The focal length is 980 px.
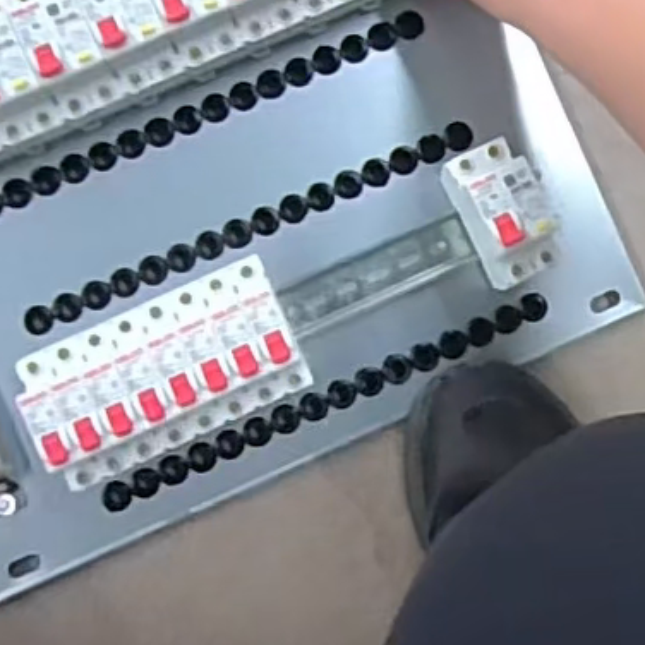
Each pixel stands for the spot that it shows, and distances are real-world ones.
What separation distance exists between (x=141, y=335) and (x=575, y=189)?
27.1 cm

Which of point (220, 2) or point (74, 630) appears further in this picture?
point (74, 630)

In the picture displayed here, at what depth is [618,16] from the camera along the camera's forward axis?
413 mm

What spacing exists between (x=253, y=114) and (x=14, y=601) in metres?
0.316

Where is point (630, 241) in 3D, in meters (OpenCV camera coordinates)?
(0.189, -0.050, 0.597)

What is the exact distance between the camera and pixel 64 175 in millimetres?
574

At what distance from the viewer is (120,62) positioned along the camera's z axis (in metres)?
0.532

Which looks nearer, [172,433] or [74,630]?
[172,433]

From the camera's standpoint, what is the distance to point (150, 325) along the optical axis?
0.540 metres

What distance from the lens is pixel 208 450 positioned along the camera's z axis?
23.37 inches

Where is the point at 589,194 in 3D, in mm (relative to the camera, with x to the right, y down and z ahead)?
(162, -78, 591)

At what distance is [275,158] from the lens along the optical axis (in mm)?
580

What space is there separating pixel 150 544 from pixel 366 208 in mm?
236

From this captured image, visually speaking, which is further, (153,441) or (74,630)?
(74,630)

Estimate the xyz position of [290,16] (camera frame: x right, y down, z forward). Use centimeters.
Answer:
(-1.8, -17.0, 53.2)

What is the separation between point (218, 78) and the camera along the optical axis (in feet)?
1.867

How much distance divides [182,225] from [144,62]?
100mm

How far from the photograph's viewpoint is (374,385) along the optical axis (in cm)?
59.4

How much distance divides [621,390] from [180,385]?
0.275 meters

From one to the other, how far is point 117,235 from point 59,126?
0.258 feet

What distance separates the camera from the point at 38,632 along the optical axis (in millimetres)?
609
